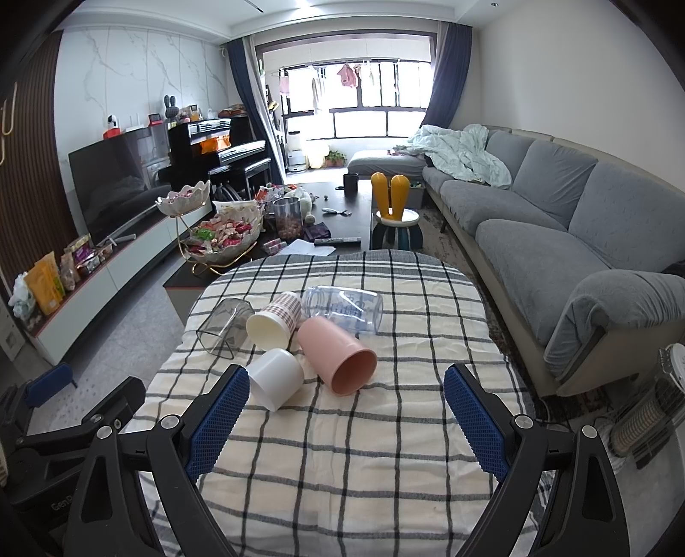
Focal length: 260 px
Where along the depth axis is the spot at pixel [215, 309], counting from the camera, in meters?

0.409 meters

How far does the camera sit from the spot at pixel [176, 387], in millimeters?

340 millimeters

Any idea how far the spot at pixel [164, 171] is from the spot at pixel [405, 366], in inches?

107.7 inches

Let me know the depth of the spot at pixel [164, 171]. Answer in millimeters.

1903 millimeters

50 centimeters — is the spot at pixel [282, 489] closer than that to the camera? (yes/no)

yes

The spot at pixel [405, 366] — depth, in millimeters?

369 millimeters

